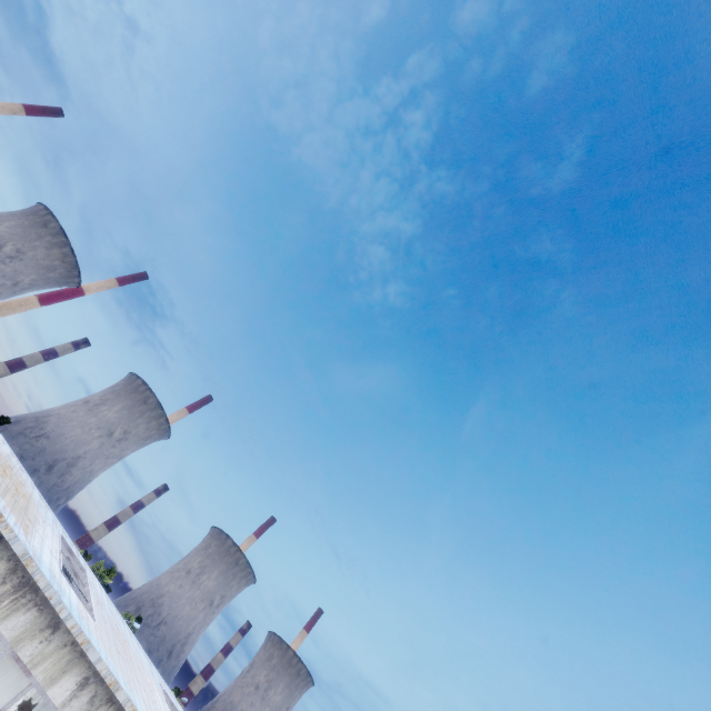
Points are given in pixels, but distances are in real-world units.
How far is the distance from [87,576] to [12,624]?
6113 millimetres

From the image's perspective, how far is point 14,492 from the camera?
35.9 feet

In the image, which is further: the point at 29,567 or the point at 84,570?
the point at 84,570

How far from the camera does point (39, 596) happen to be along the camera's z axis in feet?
29.4

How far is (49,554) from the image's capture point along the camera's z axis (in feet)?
34.3

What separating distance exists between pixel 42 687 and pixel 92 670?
1015 millimetres

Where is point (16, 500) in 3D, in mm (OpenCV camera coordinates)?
(-10039, 4288, 10516)

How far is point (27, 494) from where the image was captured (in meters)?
12.5

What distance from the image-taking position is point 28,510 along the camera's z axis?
443 inches

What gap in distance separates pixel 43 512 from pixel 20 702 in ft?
50.1

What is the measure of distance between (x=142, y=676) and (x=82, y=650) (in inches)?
211

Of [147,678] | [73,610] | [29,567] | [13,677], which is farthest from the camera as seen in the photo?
[13,677]

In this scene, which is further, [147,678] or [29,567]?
[147,678]

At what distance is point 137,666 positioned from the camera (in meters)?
13.1

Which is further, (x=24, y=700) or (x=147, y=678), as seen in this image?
(x=24, y=700)

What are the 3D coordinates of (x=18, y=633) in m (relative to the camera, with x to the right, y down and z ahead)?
(-8.16, 6.73, 8.60)

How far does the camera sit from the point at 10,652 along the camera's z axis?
8500mm

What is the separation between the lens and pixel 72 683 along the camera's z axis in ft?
29.9

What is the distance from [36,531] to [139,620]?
203ft

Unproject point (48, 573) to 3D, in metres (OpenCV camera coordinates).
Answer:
(-7.95, 5.65, 9.20)

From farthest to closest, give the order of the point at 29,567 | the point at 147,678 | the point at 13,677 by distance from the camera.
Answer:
the point at 13,677
the point at 147,678
the point at 29,567

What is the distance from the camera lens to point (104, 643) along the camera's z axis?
10.5m

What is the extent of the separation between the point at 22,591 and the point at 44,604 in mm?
645
